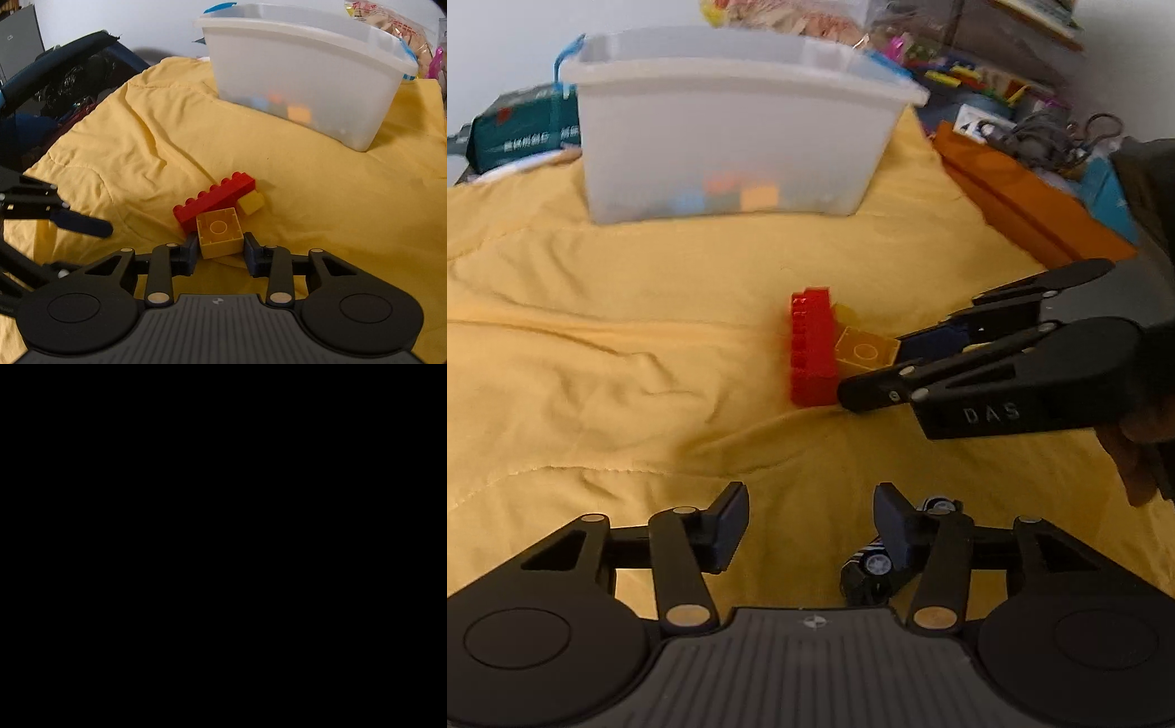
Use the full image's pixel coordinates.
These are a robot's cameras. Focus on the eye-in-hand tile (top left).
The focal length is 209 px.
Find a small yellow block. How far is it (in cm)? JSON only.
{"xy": [251, 203], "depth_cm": 17.7}
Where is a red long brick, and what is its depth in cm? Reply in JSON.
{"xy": [215, 196], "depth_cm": 17.3}
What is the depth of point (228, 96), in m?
0.296
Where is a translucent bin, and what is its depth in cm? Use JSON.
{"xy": [302, 84], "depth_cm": 20.7}
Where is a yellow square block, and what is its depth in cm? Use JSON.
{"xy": [220, 232], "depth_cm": 13.8}
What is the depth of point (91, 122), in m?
0.299
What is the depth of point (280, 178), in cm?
21.0
